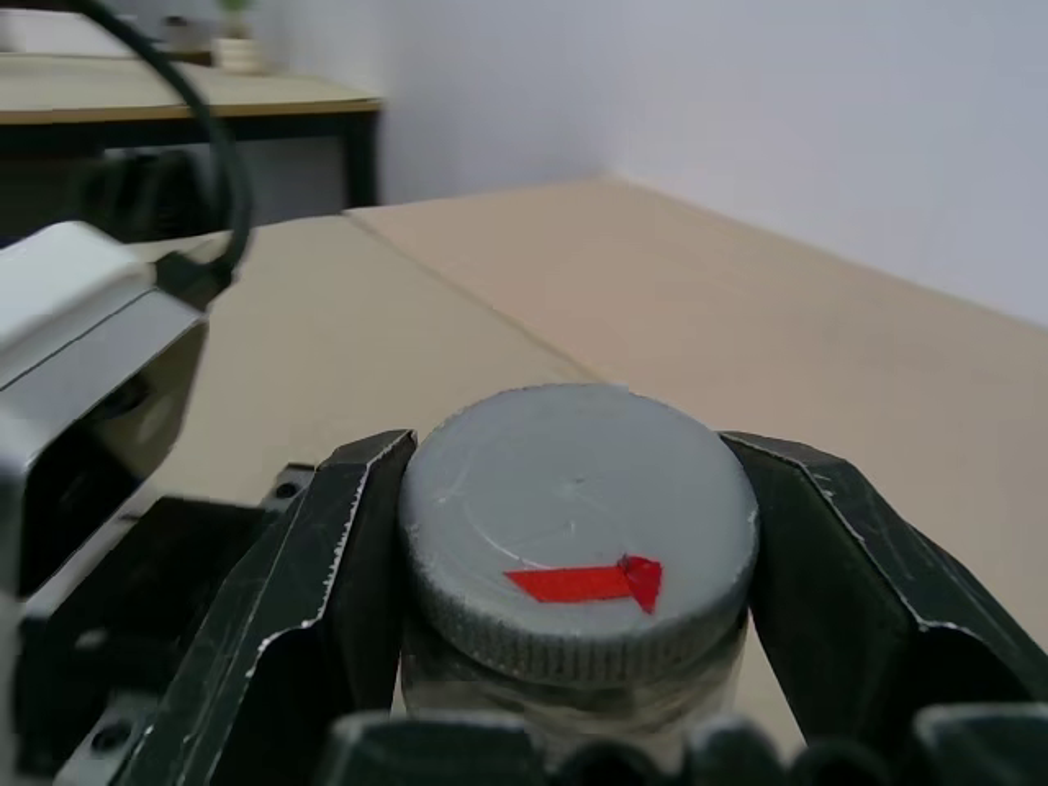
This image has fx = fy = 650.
What distance is the grey ribbed lid from the camera at?
1) 28.3 cm 2) 7.9 cm 3) 4.1 cm 4) 14.9 cm

2

Let me know whether the grey ribbed lid exceeds 2.4 cm in width.
1) No 2) Yes

2

